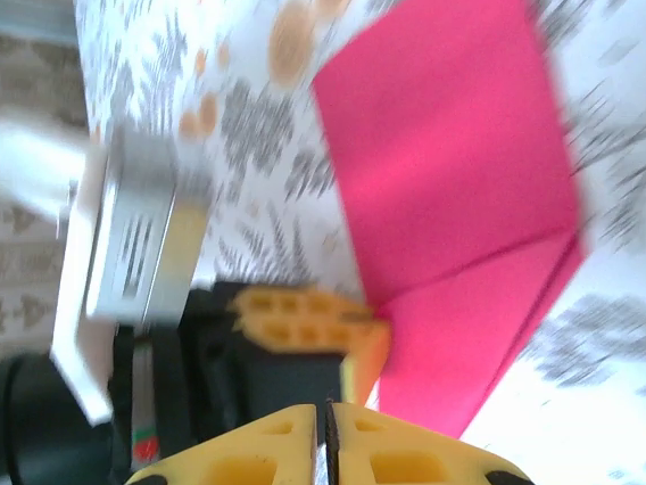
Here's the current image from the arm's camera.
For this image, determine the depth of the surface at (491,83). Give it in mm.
142 mm.
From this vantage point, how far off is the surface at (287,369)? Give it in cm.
13.8 cm.
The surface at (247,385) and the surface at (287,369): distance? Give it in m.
0.013 m.
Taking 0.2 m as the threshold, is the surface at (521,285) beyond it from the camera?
No.
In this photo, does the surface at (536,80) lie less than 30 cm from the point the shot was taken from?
Yes.
